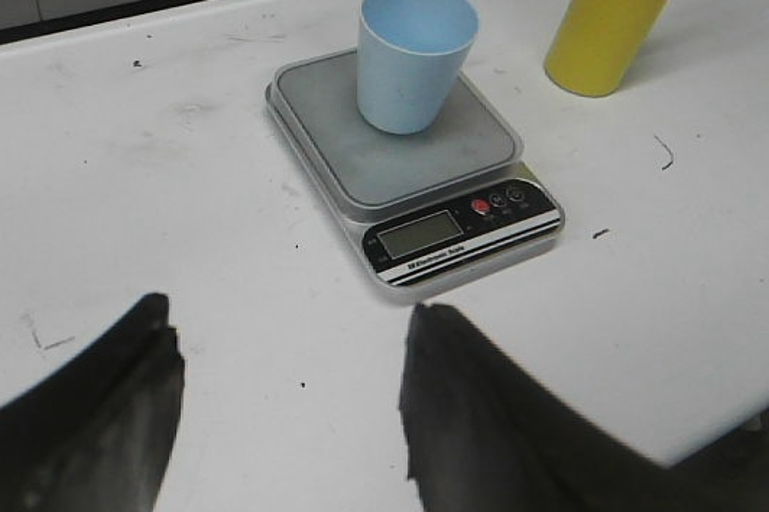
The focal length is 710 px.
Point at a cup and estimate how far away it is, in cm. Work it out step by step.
Location: (419, 28)
Opposite edges: (360, 34), (455, 77)
Apparent span = sqrt((455 - 360)**2 + (77 - 34)**2) = 104 px
True span ~ 6.6 cm
Depth = focal length * true span / apparent span = 710 * 6.6 / 104 = 45.1 cm
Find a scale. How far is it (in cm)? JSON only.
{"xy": [440, 206], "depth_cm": 47.3}
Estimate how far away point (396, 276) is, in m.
0.434
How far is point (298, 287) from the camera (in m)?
0.448
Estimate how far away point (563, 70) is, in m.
0.587
